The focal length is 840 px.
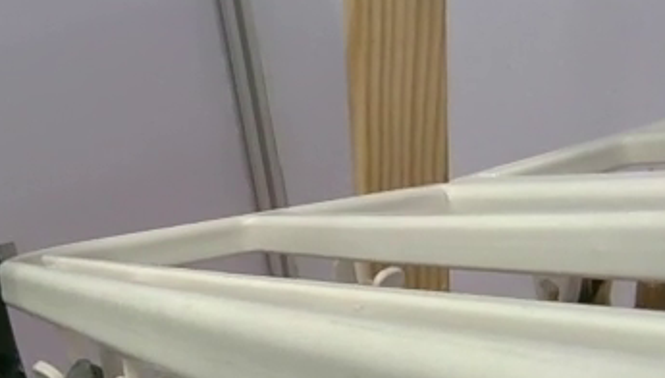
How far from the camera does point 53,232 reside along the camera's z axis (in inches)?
34.48

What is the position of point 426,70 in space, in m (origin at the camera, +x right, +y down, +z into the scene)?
(0.042, -0.055, 0.416)

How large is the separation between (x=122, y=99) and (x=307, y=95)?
198 millimetres

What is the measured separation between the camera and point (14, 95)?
819 mm

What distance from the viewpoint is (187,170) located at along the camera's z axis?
958 millimetres

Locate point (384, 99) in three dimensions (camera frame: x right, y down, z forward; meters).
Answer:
(0.022, -0.042, 0.413)

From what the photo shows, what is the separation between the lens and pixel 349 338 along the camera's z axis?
105 mm

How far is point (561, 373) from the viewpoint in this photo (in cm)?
8.5

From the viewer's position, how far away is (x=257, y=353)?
0.118 metres

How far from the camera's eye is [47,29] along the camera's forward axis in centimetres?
82.5

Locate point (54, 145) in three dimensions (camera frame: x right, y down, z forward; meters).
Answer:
(-0.294, -0.047, 0.856)

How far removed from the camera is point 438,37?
1.359 feet

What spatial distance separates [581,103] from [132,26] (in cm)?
47.4

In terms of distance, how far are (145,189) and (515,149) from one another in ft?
1.407

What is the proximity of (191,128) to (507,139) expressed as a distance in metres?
0.394

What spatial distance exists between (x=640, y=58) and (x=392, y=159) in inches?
9.00

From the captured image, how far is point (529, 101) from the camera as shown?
656 millimetres

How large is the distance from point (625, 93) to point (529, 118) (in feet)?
0.276
